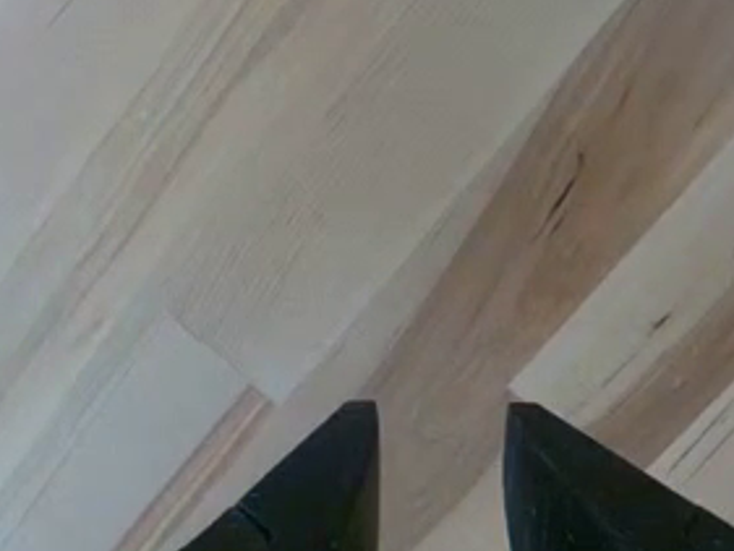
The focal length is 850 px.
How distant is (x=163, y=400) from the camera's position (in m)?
0.250

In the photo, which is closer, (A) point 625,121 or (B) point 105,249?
(A) point 625,121

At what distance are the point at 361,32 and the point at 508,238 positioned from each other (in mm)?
68

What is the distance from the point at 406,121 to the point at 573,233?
54 millimetres

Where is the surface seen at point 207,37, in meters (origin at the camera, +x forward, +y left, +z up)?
(0.234, 0.044, 0.065)

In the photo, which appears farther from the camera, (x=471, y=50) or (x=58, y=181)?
(x=58, y=181)

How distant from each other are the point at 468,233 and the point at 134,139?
3.85 inches

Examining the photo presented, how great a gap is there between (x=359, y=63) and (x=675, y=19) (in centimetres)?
8.2

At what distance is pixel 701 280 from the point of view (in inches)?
8.76

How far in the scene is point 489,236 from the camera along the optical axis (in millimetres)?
229

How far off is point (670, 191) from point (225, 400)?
13.6 centimetres

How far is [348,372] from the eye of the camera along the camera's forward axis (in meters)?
0.240

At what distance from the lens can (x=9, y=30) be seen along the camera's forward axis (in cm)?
24.2

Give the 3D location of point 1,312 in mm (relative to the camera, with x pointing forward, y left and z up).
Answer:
(254, 110, -11)

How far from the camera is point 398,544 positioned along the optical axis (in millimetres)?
245

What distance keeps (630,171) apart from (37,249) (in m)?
0.170

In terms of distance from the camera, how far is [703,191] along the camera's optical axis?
21.9 centimetres

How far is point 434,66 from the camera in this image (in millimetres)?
226

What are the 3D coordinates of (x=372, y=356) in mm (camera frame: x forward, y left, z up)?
(239, -1, -23)

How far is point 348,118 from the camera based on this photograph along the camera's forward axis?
9.09 inches

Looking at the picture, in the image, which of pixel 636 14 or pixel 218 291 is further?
pixel 218 291
